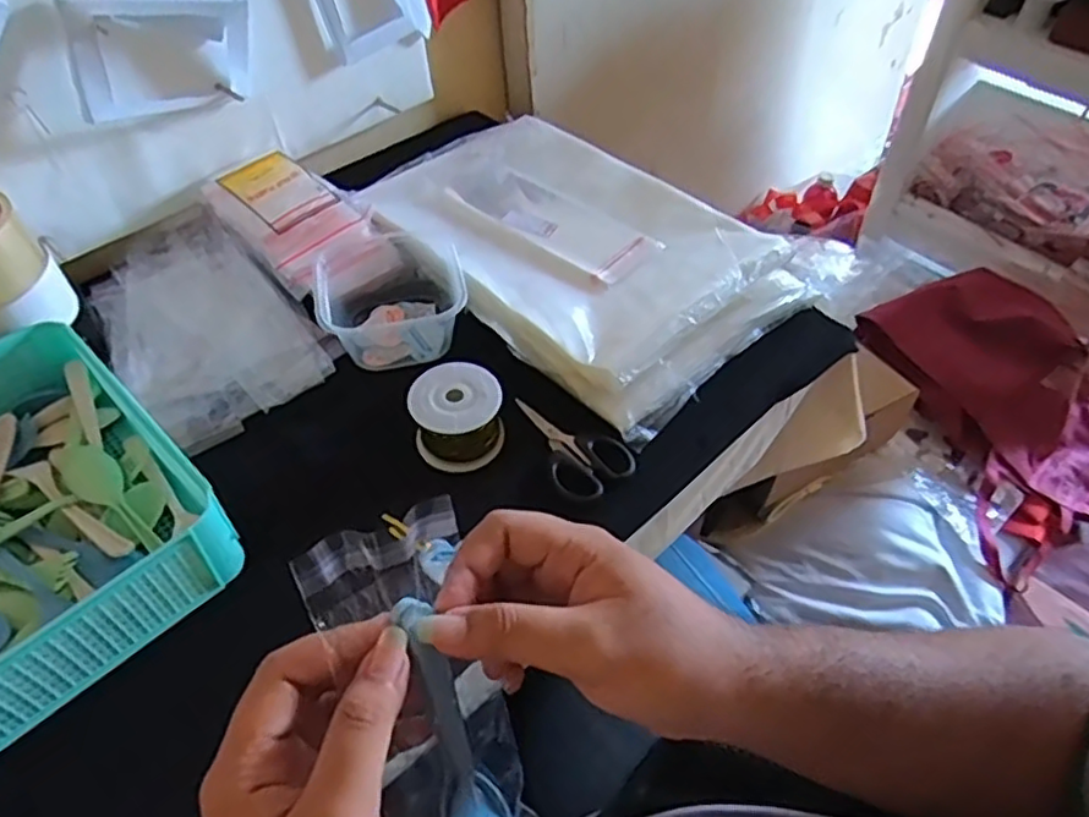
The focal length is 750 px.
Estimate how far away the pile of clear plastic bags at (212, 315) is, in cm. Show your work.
Edges: (136, 243), (276, 406)
True span ≈ 18.6 cm
Span in the image = √((276 - 136)² + (406 - 243)²) = 215 px
Depth = focal length × true span / span in the image = 750 × 18.6 / 215 = 64.9 cm
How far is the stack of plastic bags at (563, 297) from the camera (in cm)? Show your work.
Edges: (356, 197), (851, 260)
True span ≈ 46.4 cm
Span in the image = √((851 - 356)² + (260 - 197)²) = 499 px
Depth = focal length × true span / span in the image = 750 × 46.4 / 499 = 69.7 cm
